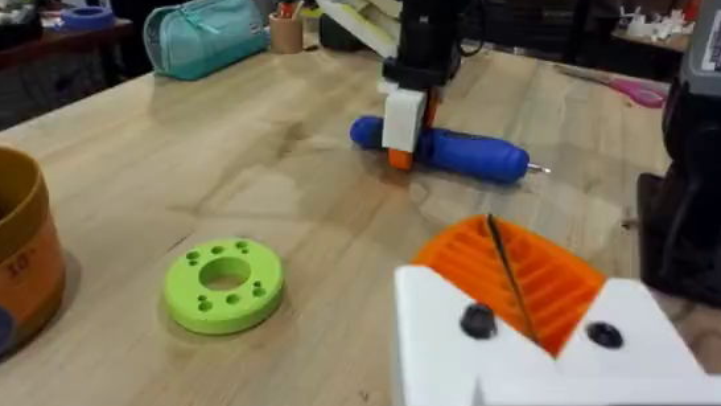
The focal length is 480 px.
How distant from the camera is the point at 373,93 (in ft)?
2.384

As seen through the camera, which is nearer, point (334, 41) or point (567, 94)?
point (567, 94)

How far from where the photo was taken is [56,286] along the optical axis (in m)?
0.344

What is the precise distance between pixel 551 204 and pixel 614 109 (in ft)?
1.083

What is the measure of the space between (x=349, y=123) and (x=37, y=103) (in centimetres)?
224.6

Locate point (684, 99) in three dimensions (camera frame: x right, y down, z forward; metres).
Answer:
(0.260, -0.083, 0.379)

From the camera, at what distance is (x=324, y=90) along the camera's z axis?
720 millimetres

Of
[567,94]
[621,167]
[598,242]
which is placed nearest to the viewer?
[598,242]

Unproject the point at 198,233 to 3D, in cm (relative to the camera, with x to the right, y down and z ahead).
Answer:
(-14.5, 2.7, 43.4)

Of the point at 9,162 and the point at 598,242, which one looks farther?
the point at 598,242

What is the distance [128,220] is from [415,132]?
0.286 m

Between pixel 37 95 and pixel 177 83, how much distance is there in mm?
2103

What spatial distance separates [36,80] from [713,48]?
114.37 inches

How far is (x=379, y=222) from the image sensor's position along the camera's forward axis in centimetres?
46.1

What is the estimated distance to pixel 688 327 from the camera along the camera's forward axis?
369 millimetres

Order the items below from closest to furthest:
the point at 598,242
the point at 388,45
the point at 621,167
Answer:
the point at 598,242
the point at 388,45
the point at 621,167

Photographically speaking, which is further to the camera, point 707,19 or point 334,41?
point 334,41

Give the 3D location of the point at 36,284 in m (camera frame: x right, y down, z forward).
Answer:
(-0.212, 0.054, 0.320)

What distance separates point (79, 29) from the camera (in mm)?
1152

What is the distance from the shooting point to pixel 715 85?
36.5cm

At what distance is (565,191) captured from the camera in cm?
52.5

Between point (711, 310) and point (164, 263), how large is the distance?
17.71 inches

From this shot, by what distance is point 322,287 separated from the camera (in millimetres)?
386
